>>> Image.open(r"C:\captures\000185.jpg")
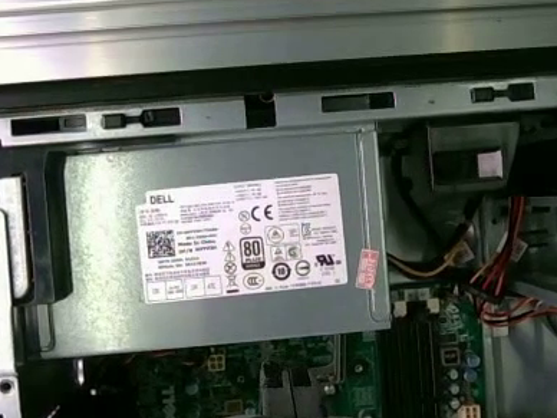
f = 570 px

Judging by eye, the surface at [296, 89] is 0.21 meters from the camera.
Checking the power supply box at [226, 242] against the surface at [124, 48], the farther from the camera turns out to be the surface at [124, 48].
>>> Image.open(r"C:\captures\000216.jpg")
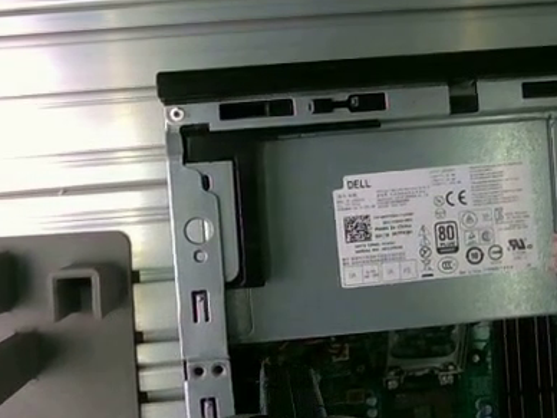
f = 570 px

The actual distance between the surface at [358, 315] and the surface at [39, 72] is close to 0.27 meters.
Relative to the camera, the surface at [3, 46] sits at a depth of 0.36 meters.
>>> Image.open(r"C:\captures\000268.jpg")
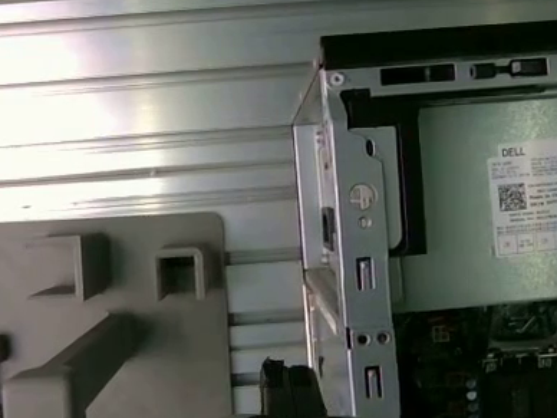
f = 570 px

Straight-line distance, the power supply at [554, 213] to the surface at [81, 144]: 0.28 meters.
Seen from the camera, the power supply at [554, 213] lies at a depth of 0.22 meters.
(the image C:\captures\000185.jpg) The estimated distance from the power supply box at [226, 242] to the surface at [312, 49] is 0.20 meters.
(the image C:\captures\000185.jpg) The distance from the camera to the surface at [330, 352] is 0.35 meters.
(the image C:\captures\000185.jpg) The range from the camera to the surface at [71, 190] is 0.21 meters.
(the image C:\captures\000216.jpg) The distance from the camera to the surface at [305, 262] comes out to 0.22 meters.
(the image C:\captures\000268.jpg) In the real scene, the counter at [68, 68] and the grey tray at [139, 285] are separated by 0.15 meters, point to point.
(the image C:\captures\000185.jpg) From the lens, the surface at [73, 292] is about 0.21 meters away.
